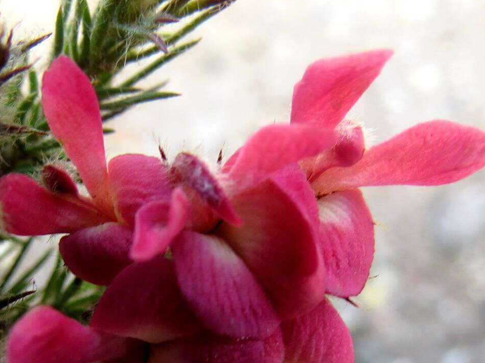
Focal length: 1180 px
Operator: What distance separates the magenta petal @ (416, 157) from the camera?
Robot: About 84 millimeters
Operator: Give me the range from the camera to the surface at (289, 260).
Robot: About 73 millimeters
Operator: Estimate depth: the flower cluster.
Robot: About 73 millimeters
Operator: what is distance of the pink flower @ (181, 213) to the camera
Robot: About 71 millimeters
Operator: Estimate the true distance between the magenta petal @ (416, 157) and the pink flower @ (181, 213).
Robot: About 22 millimeters
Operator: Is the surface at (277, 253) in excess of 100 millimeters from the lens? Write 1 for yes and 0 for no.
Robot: 0
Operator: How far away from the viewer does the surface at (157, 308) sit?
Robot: About 73 millimeters
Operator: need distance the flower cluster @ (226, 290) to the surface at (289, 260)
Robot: About 4 millimeters
